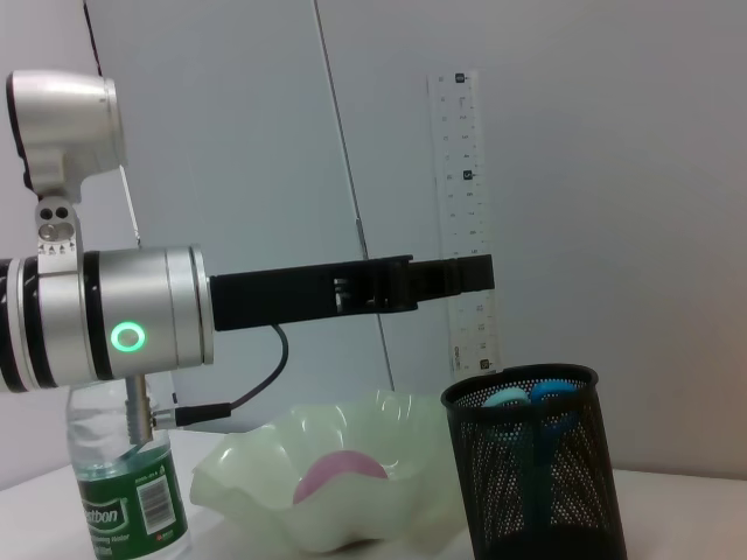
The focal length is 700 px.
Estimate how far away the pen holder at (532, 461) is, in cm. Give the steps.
Physical size ≈ 7.6 cm
Edges: (460, 481), (608, 457)
Apparent size = √((608 - 460)² + (481 - 457)²) = 150 px
Depth = focal length · physical size / apparent size = 700 · 7.6 / 150 = 35.5 cm
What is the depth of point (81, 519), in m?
0.627
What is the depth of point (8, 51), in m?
0.802
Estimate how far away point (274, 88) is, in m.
0.663
